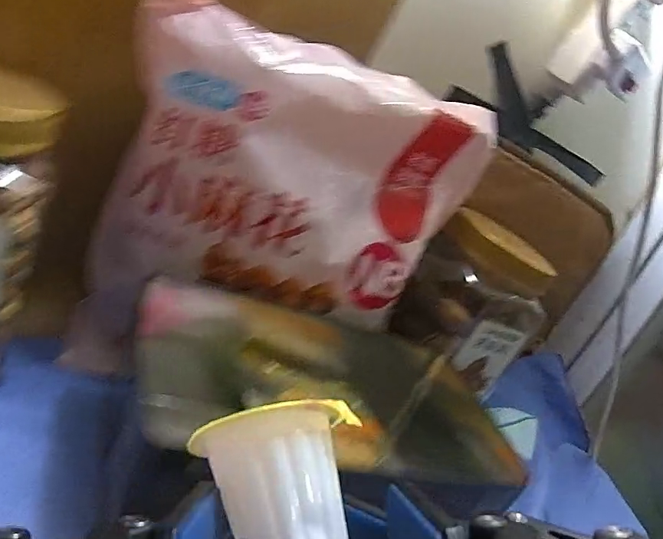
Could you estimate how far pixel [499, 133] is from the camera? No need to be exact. 450 mm
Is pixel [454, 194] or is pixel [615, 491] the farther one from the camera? pixel [615, 491]
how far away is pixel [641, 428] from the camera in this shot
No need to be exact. 561 mm
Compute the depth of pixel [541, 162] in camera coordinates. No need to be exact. 476 mm
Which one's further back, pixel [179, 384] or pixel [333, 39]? pixel [333, 39]
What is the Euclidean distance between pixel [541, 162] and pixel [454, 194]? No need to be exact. 140 mm
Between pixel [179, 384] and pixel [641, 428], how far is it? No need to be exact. 551 mm
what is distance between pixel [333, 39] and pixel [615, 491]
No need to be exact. 480 mm
